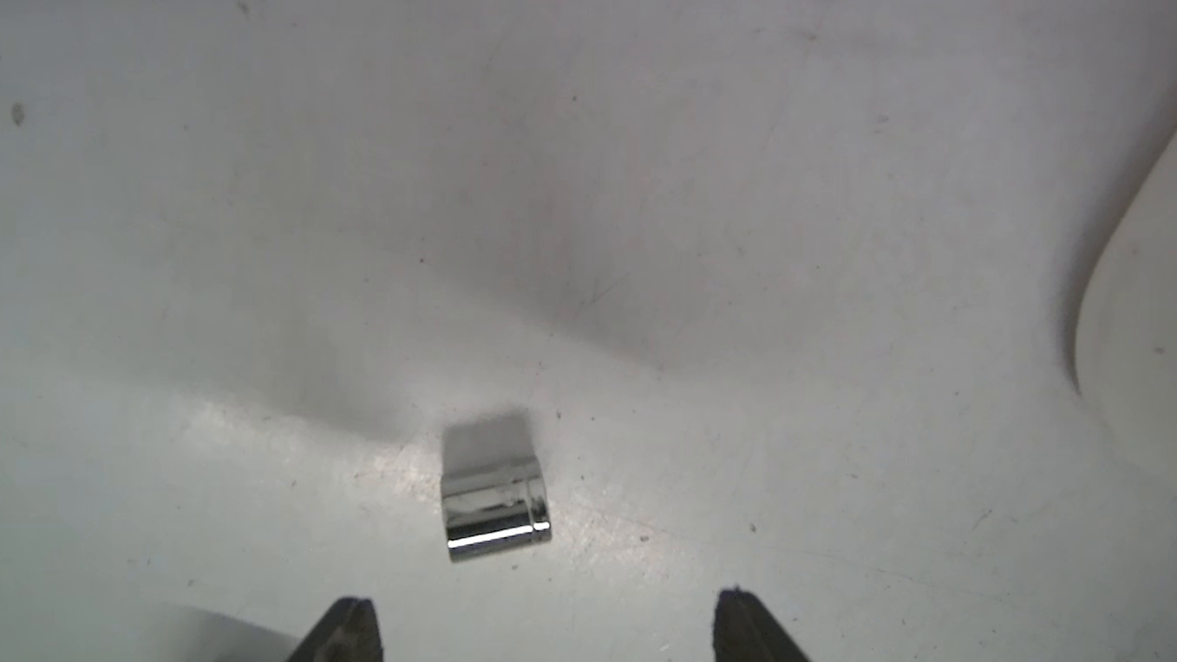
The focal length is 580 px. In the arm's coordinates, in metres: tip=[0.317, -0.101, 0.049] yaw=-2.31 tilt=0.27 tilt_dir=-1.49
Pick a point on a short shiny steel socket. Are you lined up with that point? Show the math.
Short shiny steel socket: at (493, 499)
Where the gripper would land: (497, 509)
Offset right in the image ~ -0.001 m
Offset up in the image ~ 0.001 m
Image right, in the arm's axes = (cos(yaw), sin(yaw)) = (cos(-2.31), sin(-2.31)) = (-0.674, -0.739)
Image up, in the arm's axes = (-sin(yaw), cos(yaw)) = (0.739, -0.674)
Move = offset right * image right + offset up * image up = -0.001 * (-0.674, -0.739) + 0.001 * (0.739, -0.674) = (0.001, 0.000) m
Goal = tip + move = (0.317, -0.101) + (0.001, 0.000) = (0.318, -0.101) m
Length of the move = sqrt(0.001**2 + 0.000**2) = 0.001 m
Lined up (within 0.02 m)? 0.001 < 0.02, so yes
